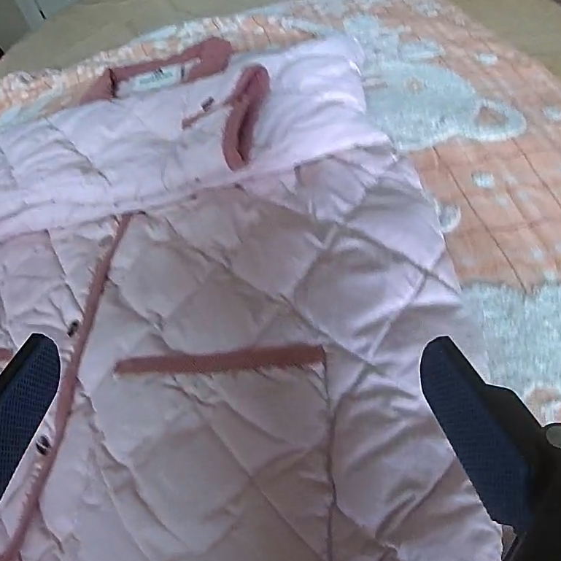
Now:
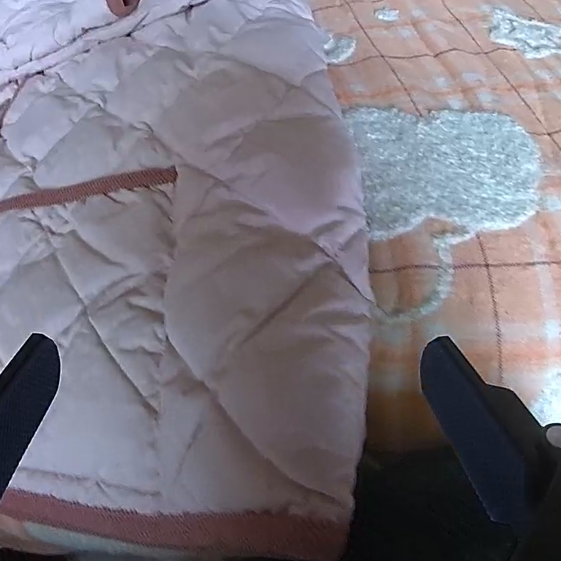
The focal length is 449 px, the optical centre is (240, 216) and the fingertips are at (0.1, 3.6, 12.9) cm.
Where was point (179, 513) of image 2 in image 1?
out of view
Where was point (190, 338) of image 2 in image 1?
[363, 508]
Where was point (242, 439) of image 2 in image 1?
out of view
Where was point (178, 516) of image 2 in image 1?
out of view
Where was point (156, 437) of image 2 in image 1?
out of view
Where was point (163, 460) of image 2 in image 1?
out of view
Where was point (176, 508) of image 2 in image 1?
out of view
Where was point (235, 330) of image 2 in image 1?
[405, 500]
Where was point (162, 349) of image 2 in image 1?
[331, 513]
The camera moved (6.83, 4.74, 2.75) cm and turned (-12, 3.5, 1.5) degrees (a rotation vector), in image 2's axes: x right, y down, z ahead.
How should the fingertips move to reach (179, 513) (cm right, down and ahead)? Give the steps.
Same point in image 1: out of view, so can't triangulate
Estimated depth: about 14.0 cm
Right of the camera: about -2.3 cm
Down from the camera: about 11.1 cm
From the fingertips = (right, down, depth) - fingertips = (-2.3, 11.1, 14.0) - (0.1, 3.6, 12.9) = (-2.4, 7.5, 1.1) cm
Between the fingers? no
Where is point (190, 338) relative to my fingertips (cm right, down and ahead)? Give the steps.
Same point in image 1: (363, 508)
Lens distortion: too large to triangulate
Estimated depth: about 17.2 cm
Right of the camera: about -2.0 cm
Down from the camera: about 4.8 cm
From the fingertips = (right, down, depth) - fingertips = (-2.0, 4.8, 17.2) - (0.1, 3.6, 12.9) = (-2.1, 1.2, 4.3) cm
Between the fingers? no
